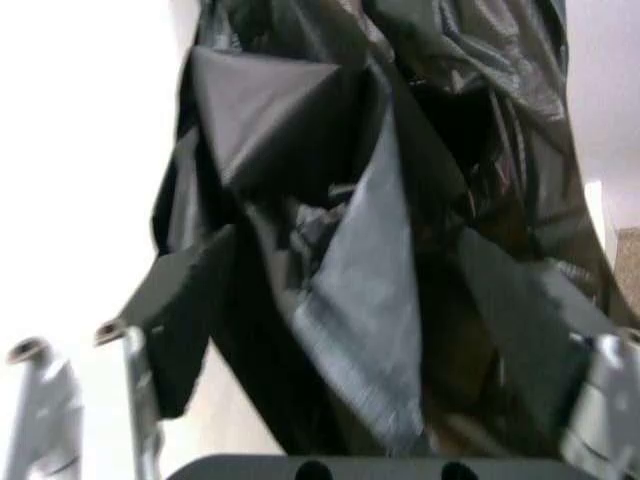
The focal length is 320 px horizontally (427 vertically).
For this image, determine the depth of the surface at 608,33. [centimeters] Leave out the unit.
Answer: 52.6
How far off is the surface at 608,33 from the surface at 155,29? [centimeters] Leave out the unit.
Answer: 67.3
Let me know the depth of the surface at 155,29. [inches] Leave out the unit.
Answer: 9.0
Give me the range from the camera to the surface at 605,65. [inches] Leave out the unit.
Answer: 21.5
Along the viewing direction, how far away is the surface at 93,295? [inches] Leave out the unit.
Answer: 7.5
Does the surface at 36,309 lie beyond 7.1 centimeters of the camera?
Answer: Yep
